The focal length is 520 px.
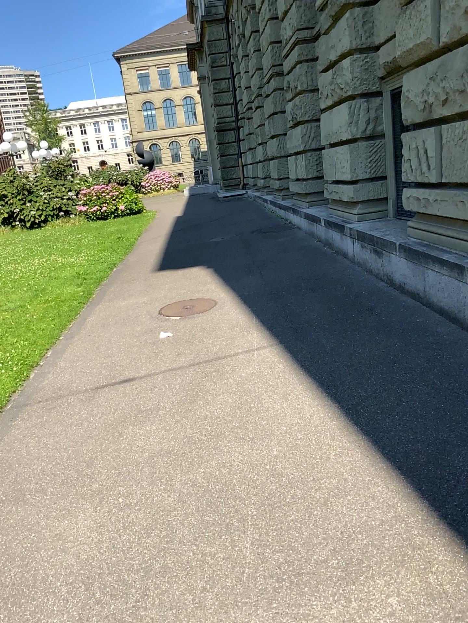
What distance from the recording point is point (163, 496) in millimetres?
2510

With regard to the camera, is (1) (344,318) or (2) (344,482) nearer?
(2) (344,482)

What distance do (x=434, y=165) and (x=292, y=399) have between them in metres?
2.44

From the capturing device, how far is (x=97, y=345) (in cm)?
480

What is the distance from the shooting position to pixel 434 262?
4457 mm

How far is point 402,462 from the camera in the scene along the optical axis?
246cm

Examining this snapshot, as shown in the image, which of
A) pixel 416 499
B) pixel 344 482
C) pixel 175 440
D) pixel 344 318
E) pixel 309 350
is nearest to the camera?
pixel 416 499

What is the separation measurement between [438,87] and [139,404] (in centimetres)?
330

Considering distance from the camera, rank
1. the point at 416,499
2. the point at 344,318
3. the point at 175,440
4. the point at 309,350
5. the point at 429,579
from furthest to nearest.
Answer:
the point at 344,318 → the point at 309,350 → the point at 175,440 → the point at 416,499 → the point at 429,579

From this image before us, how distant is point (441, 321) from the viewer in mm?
4152

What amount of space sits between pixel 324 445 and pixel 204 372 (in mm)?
1385

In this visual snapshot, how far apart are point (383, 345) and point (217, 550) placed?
87.4 inches

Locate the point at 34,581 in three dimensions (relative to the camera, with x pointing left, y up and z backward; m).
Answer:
(0.80, -1.11, -2.08)

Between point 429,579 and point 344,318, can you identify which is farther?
point 344,318

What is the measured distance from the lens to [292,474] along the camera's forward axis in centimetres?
253

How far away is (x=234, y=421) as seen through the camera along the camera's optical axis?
10.3 feet

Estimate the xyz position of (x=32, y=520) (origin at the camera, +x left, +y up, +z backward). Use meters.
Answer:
(0.95, -1.02, -2.46)

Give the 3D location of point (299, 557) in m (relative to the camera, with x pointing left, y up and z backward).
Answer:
(-0.26, -0.98, -2.01)

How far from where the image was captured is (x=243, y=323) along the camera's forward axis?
15.9ft

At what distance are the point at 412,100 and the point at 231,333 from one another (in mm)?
2574

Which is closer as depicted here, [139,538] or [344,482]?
[139,538]

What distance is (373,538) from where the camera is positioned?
2.05 metres

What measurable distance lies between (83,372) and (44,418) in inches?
30.0
